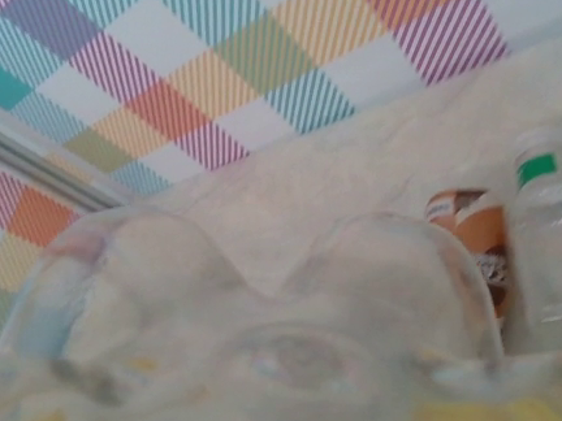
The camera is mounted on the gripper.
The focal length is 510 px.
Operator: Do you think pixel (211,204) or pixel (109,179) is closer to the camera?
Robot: It's pixel (211,204).
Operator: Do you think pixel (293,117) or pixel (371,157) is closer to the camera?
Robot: It's pixel (371,157).
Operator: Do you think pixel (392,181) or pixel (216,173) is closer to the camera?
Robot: It's pixel (392,181).
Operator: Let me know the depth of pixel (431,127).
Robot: Pixel (431,127) sits about 20.9 in away.
